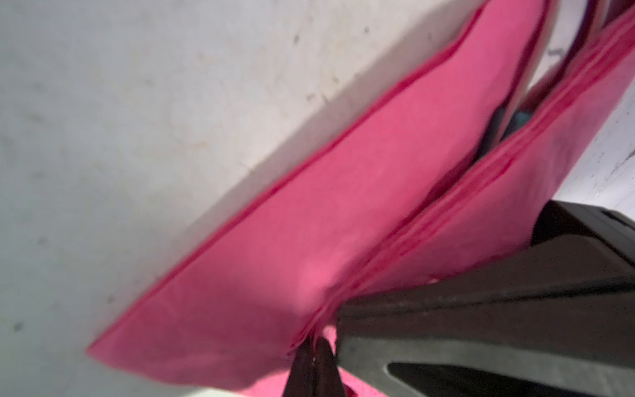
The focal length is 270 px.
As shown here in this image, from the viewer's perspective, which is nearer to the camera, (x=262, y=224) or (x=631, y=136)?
(x=262, y=224)

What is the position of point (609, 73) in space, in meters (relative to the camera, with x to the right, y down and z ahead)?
(0.076, -0.030, 0.071)

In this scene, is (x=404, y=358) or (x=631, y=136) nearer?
(x=404, y=358)

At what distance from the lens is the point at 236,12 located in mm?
41

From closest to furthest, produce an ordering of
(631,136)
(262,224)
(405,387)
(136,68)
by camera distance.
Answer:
1. (136,68)
2. (262,224)
3. (405,387)
4. (631,136)

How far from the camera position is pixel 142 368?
0.205 ft

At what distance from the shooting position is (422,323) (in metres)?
0.073

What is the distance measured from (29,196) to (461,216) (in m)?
0.096

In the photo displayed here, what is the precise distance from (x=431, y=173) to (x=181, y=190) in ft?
0.201

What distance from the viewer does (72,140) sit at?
0.129 feet

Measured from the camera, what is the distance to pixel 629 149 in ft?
0.544

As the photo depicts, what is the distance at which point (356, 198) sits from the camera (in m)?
0.067

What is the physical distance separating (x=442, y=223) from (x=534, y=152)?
0.032 metres

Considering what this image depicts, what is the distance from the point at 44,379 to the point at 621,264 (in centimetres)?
13.9

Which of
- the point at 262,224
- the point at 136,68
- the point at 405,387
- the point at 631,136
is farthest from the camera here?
the point at 631,136

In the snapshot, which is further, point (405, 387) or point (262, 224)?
point (405, 387)

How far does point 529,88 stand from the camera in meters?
0.074

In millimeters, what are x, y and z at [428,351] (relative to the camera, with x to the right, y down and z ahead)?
(29, 38, 72)

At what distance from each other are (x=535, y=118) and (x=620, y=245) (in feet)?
0.146

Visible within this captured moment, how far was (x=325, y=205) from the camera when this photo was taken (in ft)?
0.211

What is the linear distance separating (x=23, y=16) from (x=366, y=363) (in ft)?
0.313

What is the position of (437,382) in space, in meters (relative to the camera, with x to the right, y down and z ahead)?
(0.037, 0.053, 0.084)

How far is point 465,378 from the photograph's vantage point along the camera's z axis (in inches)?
3.45
